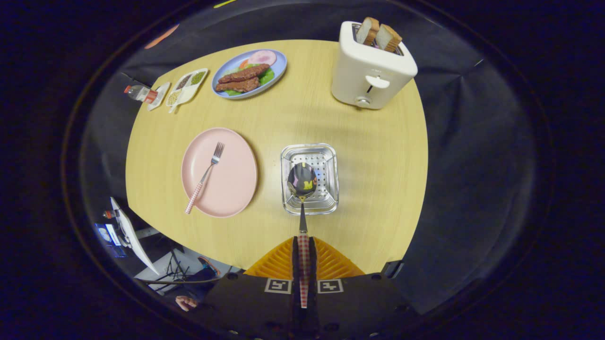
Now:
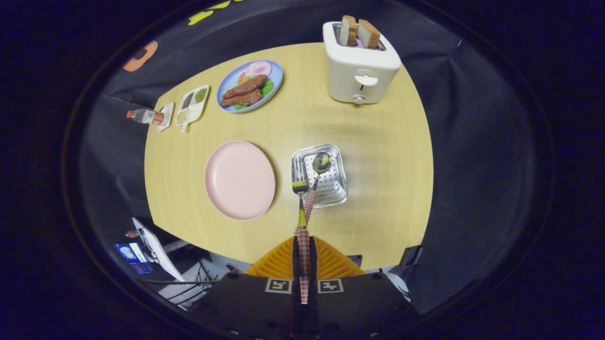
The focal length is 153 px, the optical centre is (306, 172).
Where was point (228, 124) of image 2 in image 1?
[217, 109]
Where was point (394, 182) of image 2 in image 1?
[385, 193]
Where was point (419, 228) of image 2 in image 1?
[403, 243]
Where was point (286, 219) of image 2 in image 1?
[265, 221]
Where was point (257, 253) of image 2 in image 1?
[231, 252]
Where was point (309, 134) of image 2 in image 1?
[302, 132]
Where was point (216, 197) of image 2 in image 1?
[192, 188]
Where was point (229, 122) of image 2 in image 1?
[219, 108]
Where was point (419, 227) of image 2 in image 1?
[404, 242]
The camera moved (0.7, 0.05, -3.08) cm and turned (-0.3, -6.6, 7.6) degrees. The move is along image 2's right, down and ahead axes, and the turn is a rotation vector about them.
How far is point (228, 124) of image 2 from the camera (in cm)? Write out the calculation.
Same point in image 1: (217, 109)
Lens distortion: too large to triangulate
Depth by eye ≈ 35.7 cm
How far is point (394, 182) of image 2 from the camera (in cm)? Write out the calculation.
Same point in image 1: (385, 193)
Lens distortion: too large to triangulate
Depth by eye ≈ 30.0 cm
